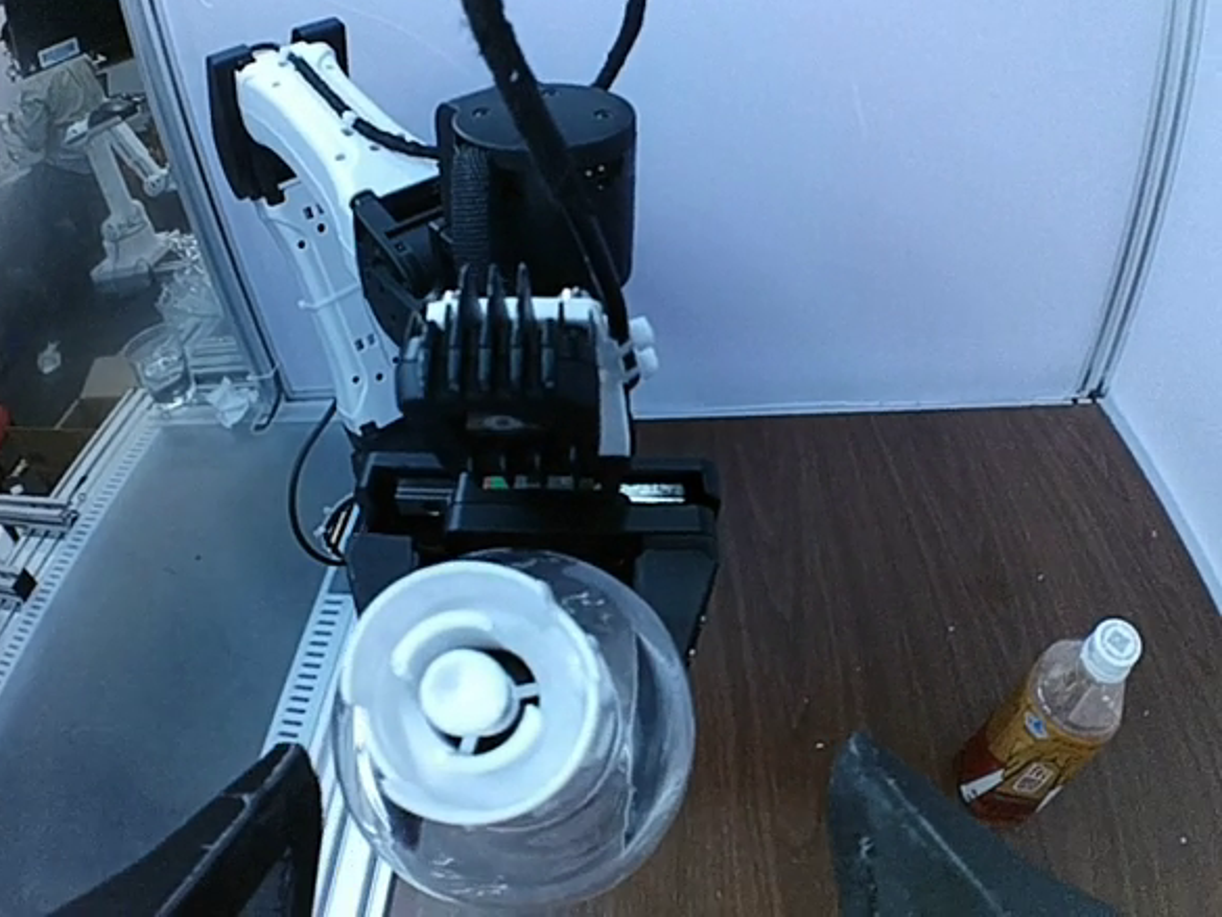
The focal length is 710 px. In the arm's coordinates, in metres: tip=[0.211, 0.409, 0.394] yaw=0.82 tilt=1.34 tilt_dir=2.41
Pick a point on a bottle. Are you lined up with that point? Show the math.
Bottle: at (1062, 717)
Spot straight below the gripper: (575, 791)
Offset right in the image ≈ 0.249 m
Offset up in the image ≈ 0.094 m
Image right, in the arm's axes = (cos(yaw), sin(yaw)) = (cos(0.82), sin(0.82)) = (0.682, 0.731)
Image up, in the arm's axes = (-sin(yaw), cos(yaw)) = (-0.731, 0.682)
Move = offset right * image right + offset up * image up = 0.249 * (0.682, 0.731) + 0.094 * (-0.731, 0.682) = (0.101, 0.246) m
Target = tip + move = (0.211, 0.409) + (0.101, 0.246) = (0.312, 0.655) m
Length of the move = sqrt(0.101^2 + 0.246^2) = 0.266 m
Lined up (within 0.02 m)? 0.266 >= 0.02, so no
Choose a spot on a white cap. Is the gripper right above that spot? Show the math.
White cap: at (1112, 646)
Spot straight below the gripper: (575, 791)
Offset right in the image ≈ 0.263 m
Offset up in the image ≈ 0.105 m
Image right, in the arm's axes = (cos(yaw), sin(yaw)) = (cos(0.82), sin(0.82)) = (0.682, 0.731)
Image up, in the arm's axes = (-sin(yaw), cos(yaw)) = (-0.731, 0.682)
Move = offset right * image right + offset up * image up = 0.263 * (0.682, 0.731) + 0.105 * (-0.731, 0.682) = (0.103, 0.264) m
Target = tip + move = (0.211, 0.409) + (0.103, 0.264) = (0.314, 0.673) m
Length of the move = sqrt(0.103^2 + 0.264^2) = 0.283 m
Lined up (within 0.02 m)? 0.283 >= 0.02, so no
